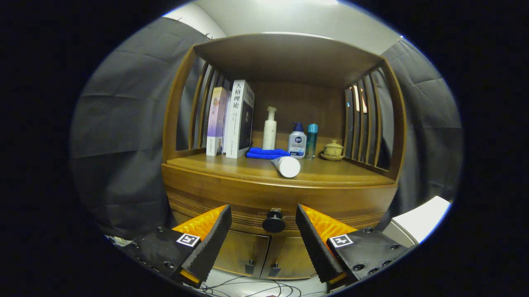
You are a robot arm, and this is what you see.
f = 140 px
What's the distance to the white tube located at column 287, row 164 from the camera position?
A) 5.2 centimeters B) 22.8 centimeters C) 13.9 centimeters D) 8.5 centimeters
B) 22.8 centimeters
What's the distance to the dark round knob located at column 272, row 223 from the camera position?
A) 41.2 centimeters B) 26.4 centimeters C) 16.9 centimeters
C) 16.9 centimeters
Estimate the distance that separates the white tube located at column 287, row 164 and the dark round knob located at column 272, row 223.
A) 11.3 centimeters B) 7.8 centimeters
A) 11.3 centimeters
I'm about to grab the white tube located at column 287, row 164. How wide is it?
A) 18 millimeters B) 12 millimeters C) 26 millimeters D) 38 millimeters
D) 38 millimeters
